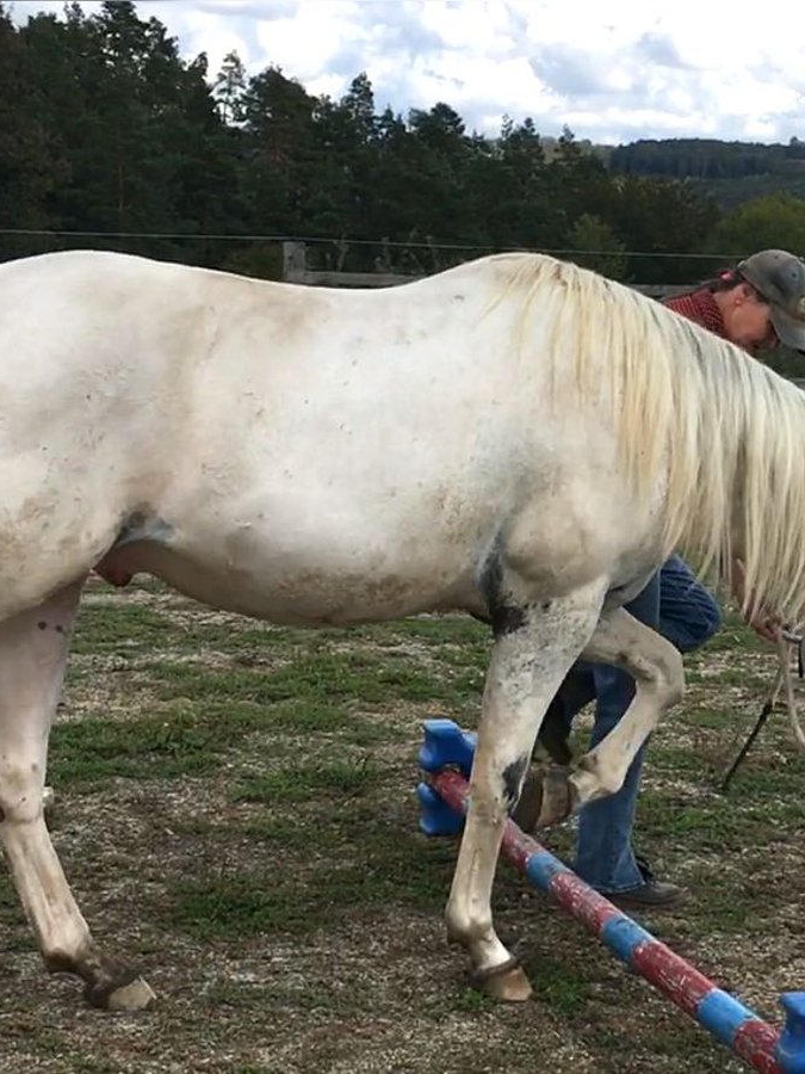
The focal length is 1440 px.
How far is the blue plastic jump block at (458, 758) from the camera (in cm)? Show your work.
Edge pixels: (451, 720), (431, 837)
Physical span ≈ 37.3 cm
Span in the image = sqrt((451 - 431)^2 + (837 - 720)^2) = 119 px
Distance = focal length * physical span / span in the image = 1440 * 37.3 / 119 = 451.4 cm
